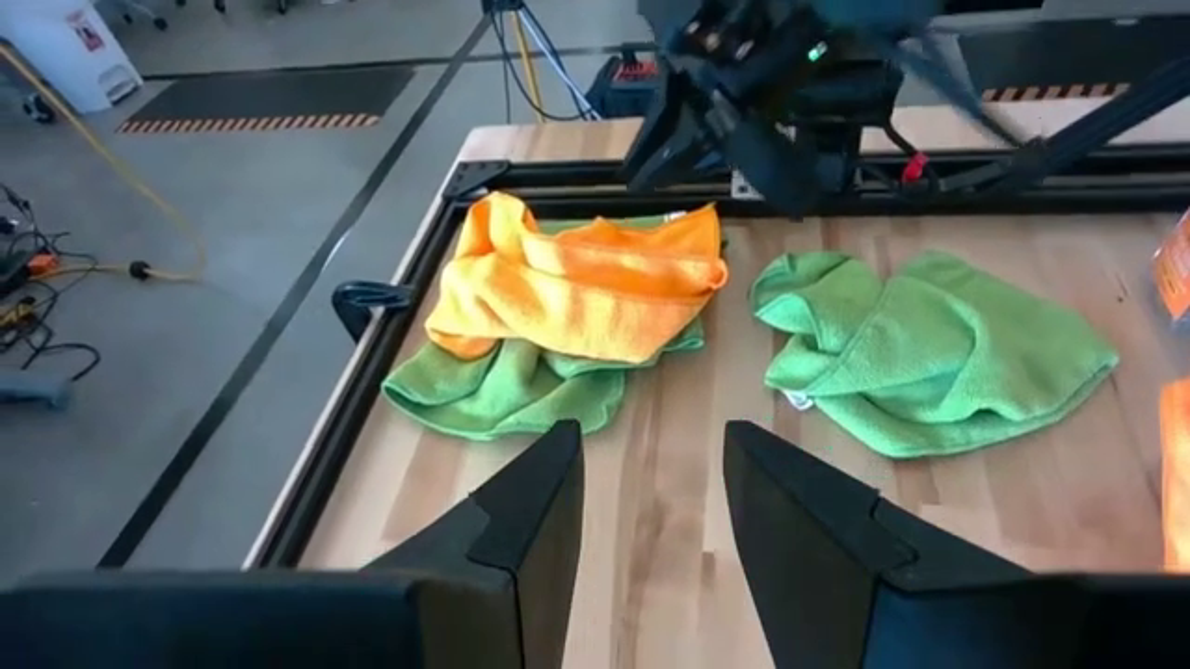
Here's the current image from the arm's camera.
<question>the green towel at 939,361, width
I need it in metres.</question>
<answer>0.222</answer>
